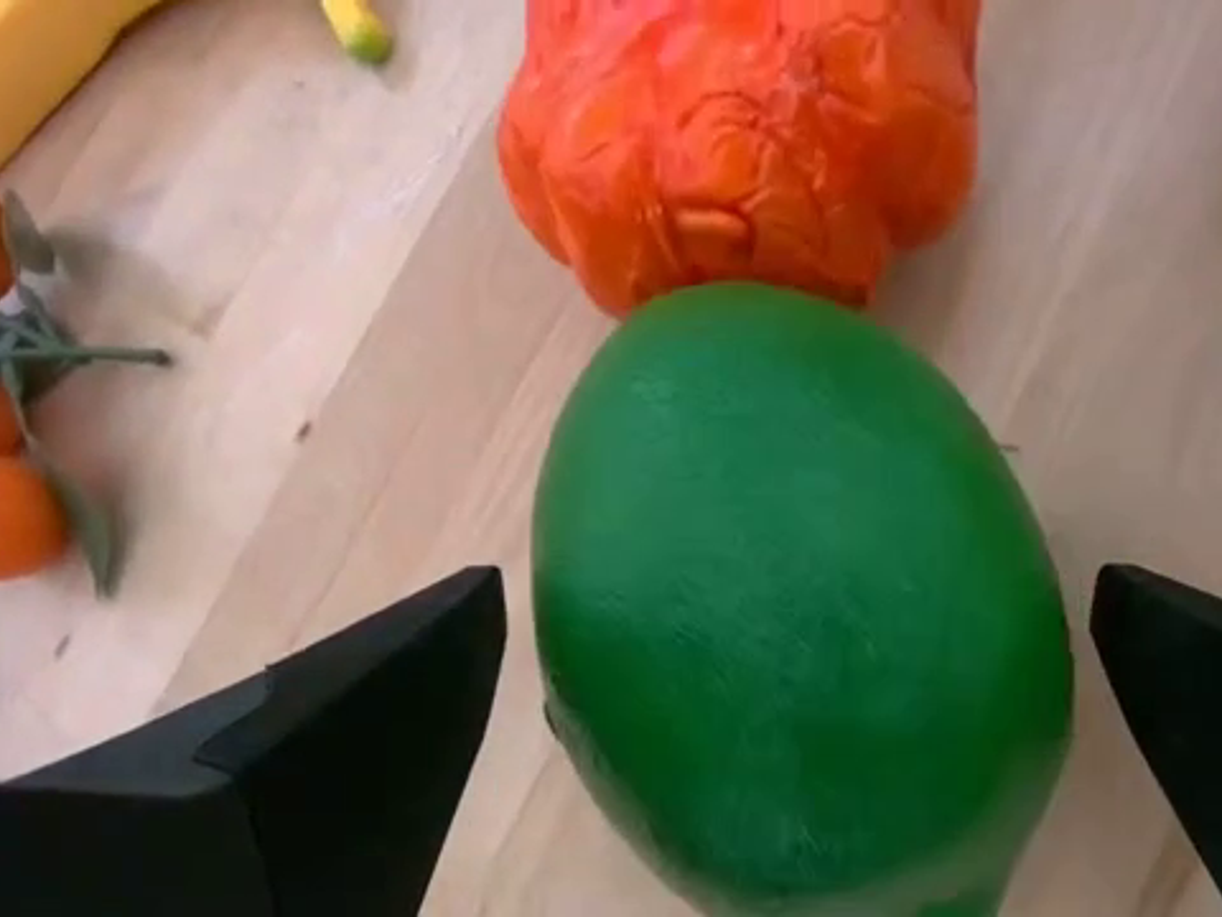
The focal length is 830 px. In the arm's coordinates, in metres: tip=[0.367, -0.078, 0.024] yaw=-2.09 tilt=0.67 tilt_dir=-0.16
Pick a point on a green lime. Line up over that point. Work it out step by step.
Green lime: at (795, 607)
Where the gripper would land: (795, 610)
Offset right in the picture ≈ 0.005 m
Offset up in the picture ≈ -0.002 m
Picture right, in the arm's axes = (cos(yaw), sin(yaw)) = (cos(-2.09), sin(-2.09)) = (-0.496, -0.868)
Picture up, in the arm's axes = (-sin(yaw), cos(yaw)) = (0.868, -0.496)
Move = offset right × picture right + offset up × picture up = 0.005 × (-0.496, -0.868) + (-0.002) × (0.868, -0.496) = (-0.004, -0.003) m
Goal = tip + move = (0.367, -0.078) + (-0.004, -0.003) = (0.363, -0.081) m
Distance to move = √((-0.004)² + (-0.003)²) = 0.005 m
Already lined up (within 0.02 m)? 0.005 < 0.02, so yes
